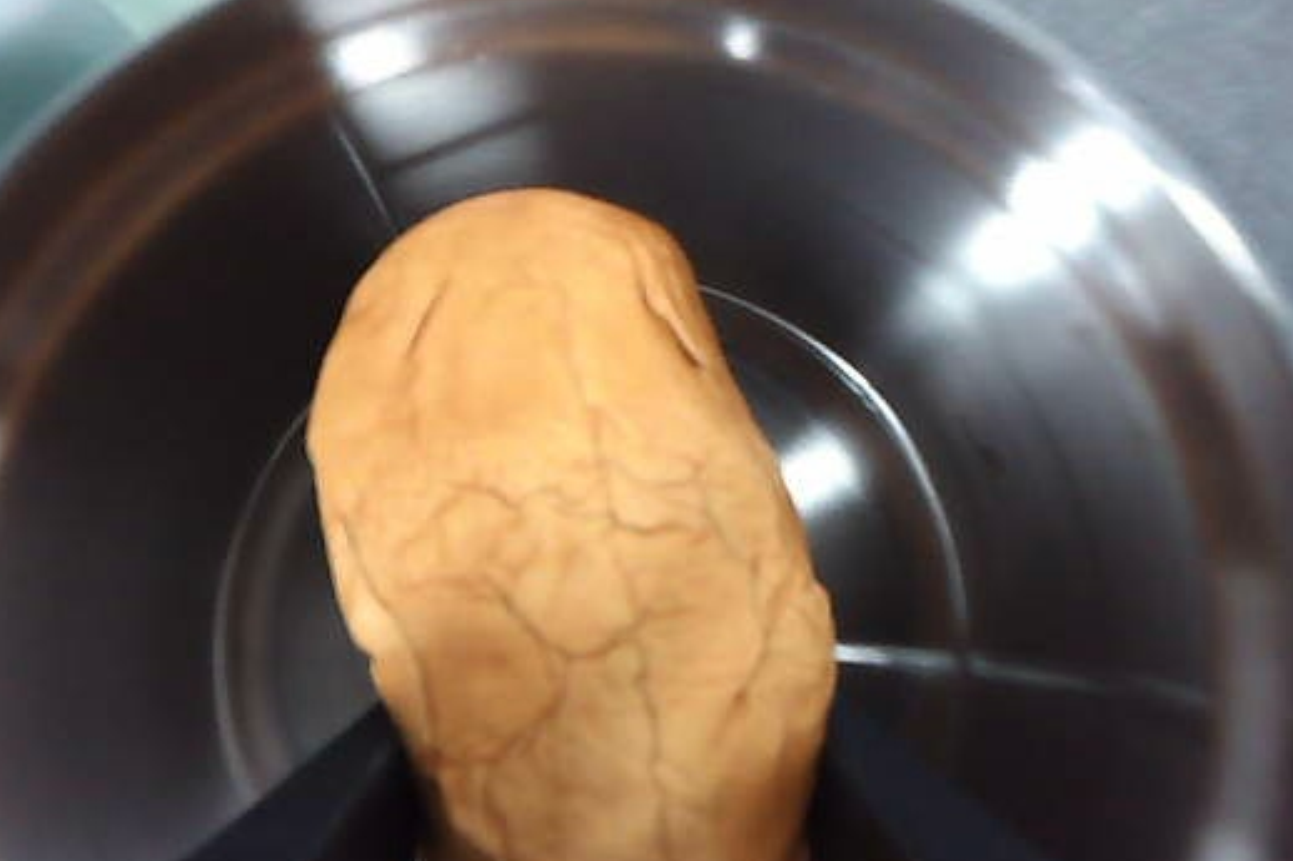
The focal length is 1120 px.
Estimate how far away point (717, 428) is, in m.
0.11
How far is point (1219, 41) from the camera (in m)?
0.28
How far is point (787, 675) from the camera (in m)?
0.10
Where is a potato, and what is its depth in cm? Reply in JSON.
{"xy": [582, 597], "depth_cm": 9.9}
